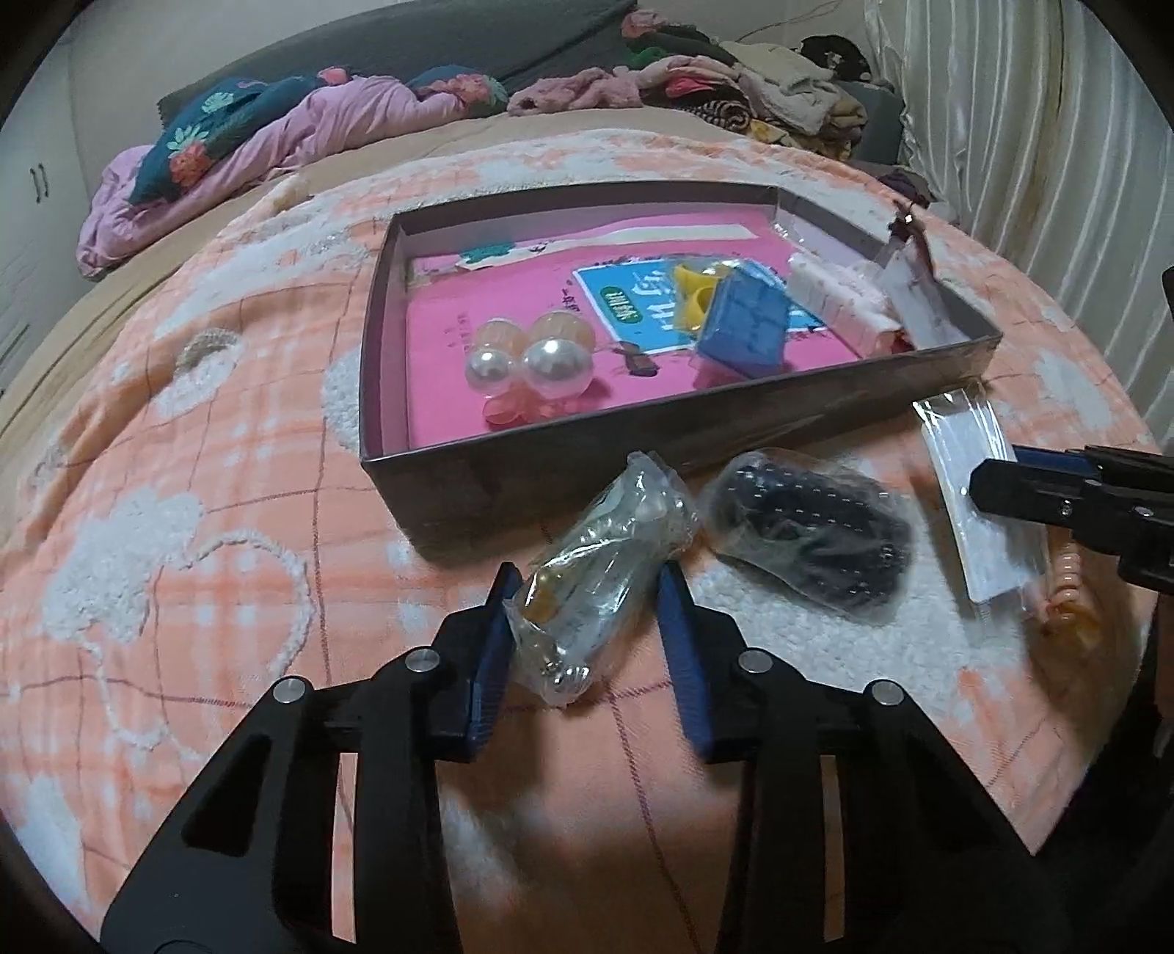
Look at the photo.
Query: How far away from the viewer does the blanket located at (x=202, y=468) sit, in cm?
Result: About 15.3cm.
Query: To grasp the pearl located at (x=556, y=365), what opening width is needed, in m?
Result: I'd estimate 0.023m.
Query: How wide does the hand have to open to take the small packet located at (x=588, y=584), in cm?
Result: I'd estimate 2.7cm.
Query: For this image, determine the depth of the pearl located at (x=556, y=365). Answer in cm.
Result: That's 14.0cm.
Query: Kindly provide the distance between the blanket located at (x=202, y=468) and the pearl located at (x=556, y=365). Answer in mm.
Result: I'd say 171mm.
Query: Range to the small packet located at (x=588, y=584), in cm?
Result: Its depth is about 10.2cm.
